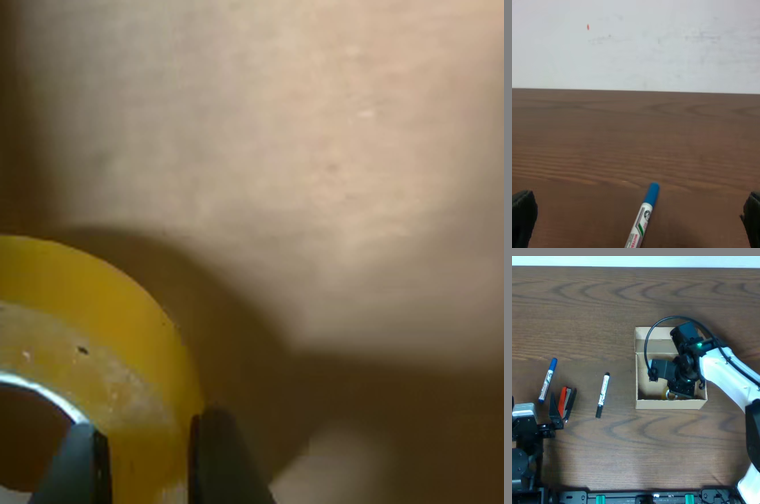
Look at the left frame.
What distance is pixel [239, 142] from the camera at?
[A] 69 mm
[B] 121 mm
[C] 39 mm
B
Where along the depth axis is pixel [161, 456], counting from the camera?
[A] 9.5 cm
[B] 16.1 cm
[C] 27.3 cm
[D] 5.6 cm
A
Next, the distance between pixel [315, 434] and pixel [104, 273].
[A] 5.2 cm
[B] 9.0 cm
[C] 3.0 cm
A
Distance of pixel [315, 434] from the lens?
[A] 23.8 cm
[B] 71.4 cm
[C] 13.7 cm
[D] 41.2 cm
C
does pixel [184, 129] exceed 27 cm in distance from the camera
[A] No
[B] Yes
A
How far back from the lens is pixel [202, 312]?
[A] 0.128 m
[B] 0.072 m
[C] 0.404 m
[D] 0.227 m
A
